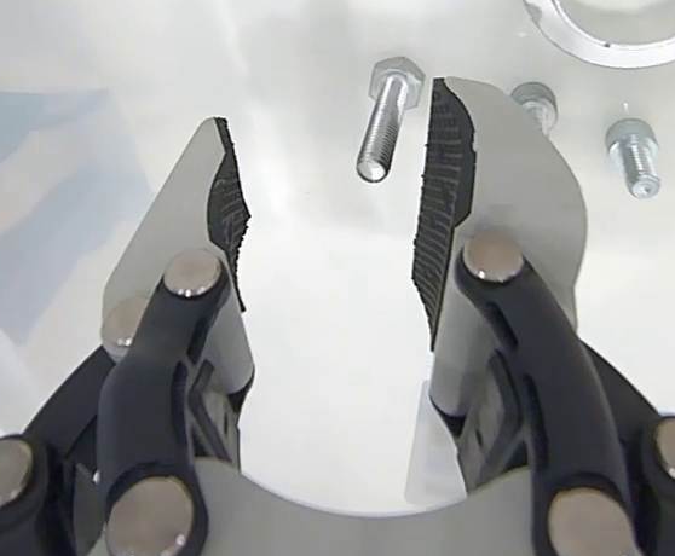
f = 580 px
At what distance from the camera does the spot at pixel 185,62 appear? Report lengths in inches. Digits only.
6.4

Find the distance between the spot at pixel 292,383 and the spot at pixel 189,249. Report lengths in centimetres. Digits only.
19.2

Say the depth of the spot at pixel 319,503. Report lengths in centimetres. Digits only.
37.7

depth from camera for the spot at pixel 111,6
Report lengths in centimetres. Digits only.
15.4

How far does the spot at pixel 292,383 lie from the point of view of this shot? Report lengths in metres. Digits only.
0.282

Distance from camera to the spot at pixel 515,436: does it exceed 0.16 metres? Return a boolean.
False

